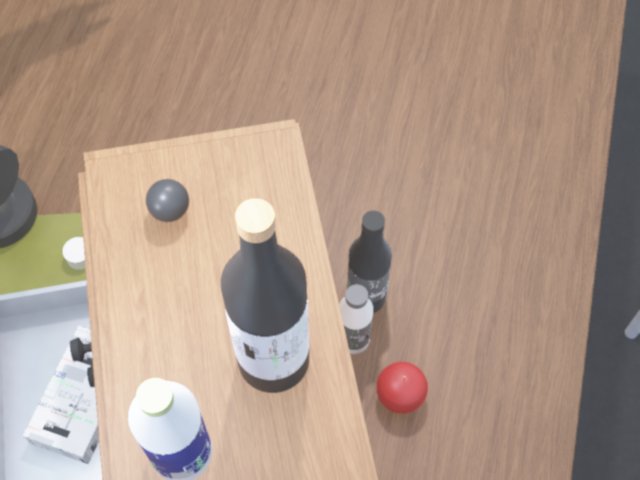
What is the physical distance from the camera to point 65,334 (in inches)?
53.33

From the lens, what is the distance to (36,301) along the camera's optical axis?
1344 mm

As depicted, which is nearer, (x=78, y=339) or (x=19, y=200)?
(x=78, y=339)

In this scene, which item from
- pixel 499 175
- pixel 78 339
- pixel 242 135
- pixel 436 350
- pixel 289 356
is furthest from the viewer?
pixel 499 175

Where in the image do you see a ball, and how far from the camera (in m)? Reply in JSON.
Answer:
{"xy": [167, 200], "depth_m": 1.015}

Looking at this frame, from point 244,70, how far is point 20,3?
44.4 cm

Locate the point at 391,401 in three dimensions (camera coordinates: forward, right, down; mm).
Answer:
(1266, 98, 222)

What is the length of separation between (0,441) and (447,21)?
3.362ft

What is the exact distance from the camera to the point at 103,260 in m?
1.031

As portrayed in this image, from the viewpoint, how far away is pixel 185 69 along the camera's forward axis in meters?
1.609

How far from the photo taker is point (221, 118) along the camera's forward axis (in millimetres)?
1558

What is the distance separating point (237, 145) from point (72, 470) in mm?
513

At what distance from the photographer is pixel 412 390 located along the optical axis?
1.261 meters

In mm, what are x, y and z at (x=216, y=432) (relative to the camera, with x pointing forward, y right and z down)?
(936, -105, 195)

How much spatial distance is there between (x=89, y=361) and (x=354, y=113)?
60.5cm

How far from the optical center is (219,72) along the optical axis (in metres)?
1.606

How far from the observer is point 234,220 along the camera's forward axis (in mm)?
1055

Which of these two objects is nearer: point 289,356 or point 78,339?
point 289,356
